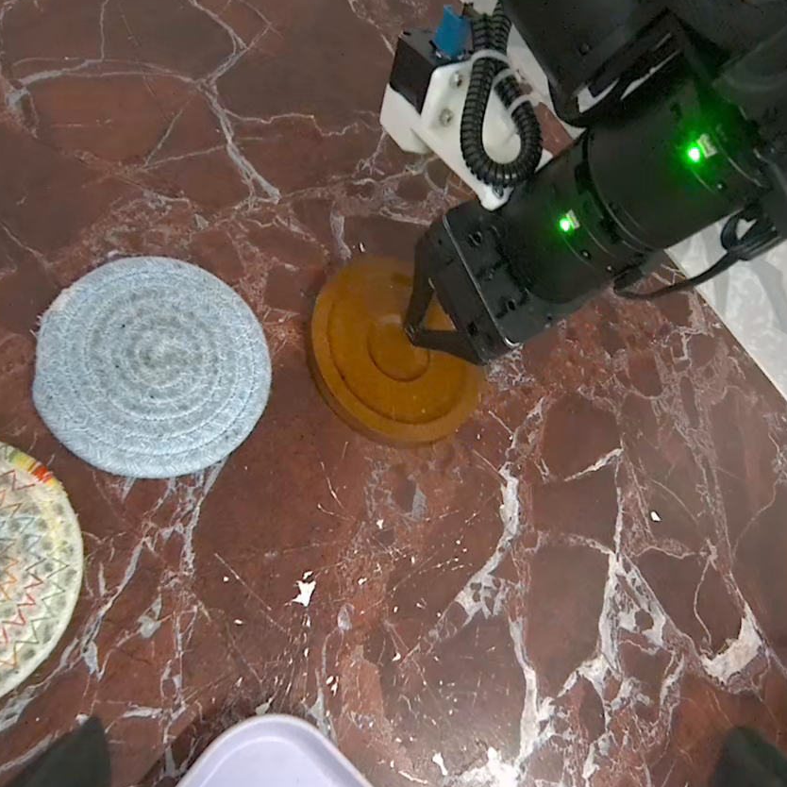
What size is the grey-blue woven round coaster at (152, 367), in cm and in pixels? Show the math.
Real span ≈ 10.7 cm
Edge pixels: (142, 477), (163, 257)
Span in the image = sqrt((163 - 142)^2 + (477 - 257)^2) = 221 px
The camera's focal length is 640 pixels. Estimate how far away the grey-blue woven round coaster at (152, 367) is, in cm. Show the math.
Distance = focal length * real span / span in the image = 640 * 10.7 / 221 = 31.0 cm
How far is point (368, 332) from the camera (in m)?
0.35
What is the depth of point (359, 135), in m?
0.42
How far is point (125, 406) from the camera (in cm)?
29.1
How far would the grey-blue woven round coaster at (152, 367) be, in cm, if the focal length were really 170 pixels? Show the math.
Distance = focal length * real span / span in the image = 170 * 10.7 / 221 = 8.2 cm
